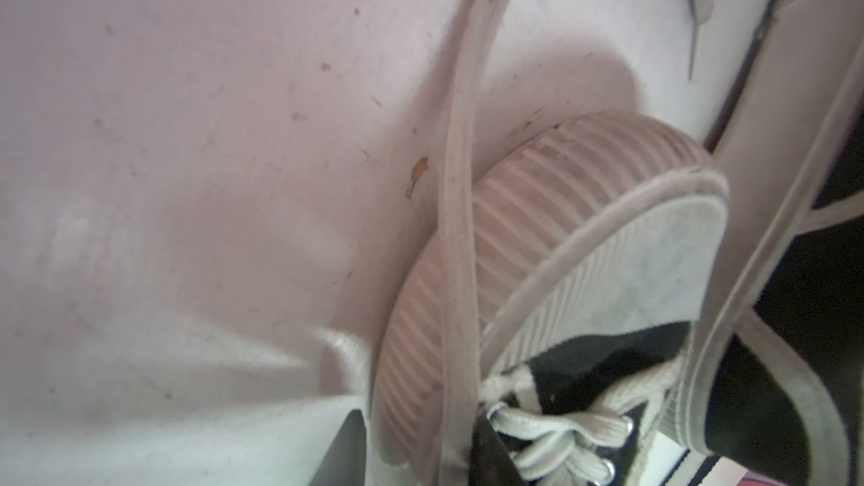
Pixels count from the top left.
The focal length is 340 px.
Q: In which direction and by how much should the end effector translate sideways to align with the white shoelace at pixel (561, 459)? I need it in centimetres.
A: Right: 4.5 centimetres
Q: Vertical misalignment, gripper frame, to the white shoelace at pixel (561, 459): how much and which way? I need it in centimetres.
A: Down: 1.1 centimetres
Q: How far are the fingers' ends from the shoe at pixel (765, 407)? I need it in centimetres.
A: 11.7 centimetres
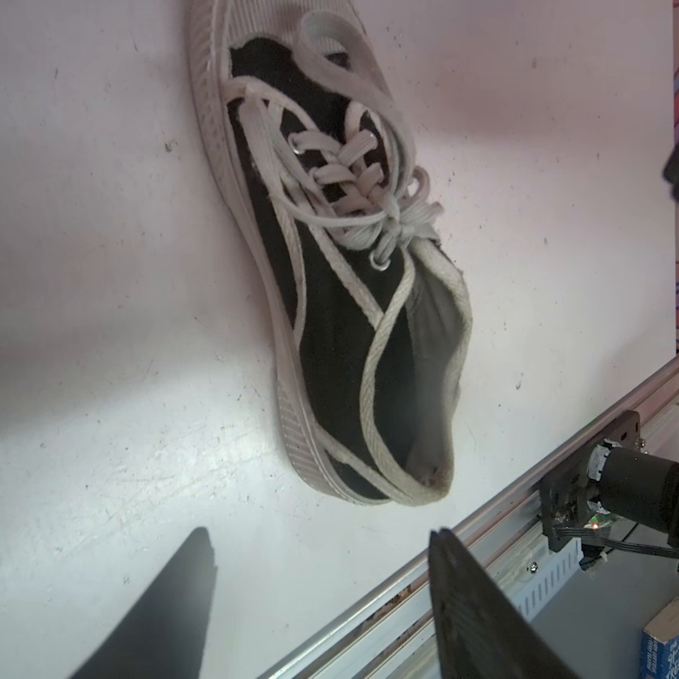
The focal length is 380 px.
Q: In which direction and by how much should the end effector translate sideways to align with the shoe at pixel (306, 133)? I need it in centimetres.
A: Left: 0.4 centimetres
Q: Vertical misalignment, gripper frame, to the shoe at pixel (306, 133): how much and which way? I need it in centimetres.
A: Up: 8.7 centimetres
